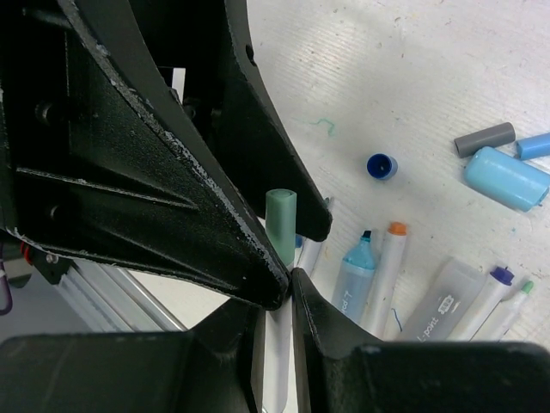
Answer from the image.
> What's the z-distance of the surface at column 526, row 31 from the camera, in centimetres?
19.2 centimetres
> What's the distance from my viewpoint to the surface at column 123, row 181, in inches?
3.7 inches
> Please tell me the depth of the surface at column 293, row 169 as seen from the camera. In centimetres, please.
13.6 centimetres
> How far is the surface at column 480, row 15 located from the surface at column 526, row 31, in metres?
0.027 metres
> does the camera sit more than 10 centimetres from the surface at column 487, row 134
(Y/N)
Y
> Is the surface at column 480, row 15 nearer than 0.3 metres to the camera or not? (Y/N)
Y
